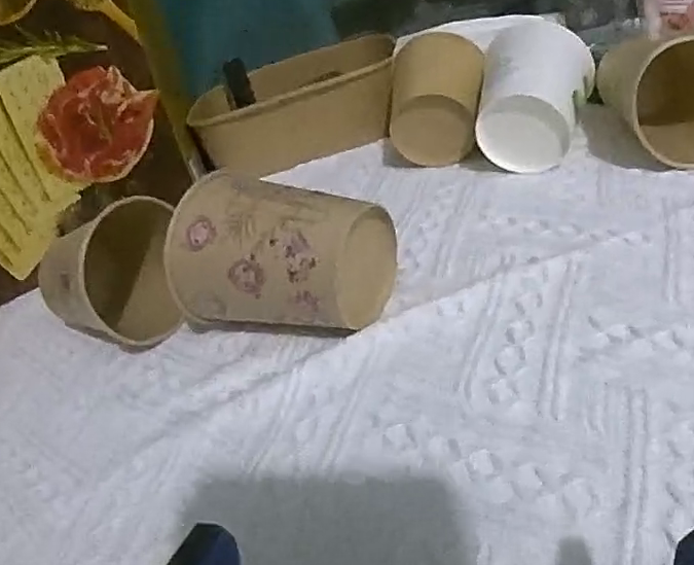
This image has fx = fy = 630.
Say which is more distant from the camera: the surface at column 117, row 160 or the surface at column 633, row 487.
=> The surface at column 117, row 160 is more distant.
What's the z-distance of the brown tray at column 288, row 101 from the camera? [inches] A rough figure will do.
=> 17 inches from the camera.
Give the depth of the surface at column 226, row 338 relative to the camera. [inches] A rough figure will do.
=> It's 12 inches away.
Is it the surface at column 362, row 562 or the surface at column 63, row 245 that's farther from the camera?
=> The surface at column 63, row 245 lies farther out.
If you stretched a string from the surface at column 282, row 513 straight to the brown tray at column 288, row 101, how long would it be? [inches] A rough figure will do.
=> About 12 inches, straight-line.
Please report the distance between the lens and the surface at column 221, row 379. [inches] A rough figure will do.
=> Approximately 11 inches.
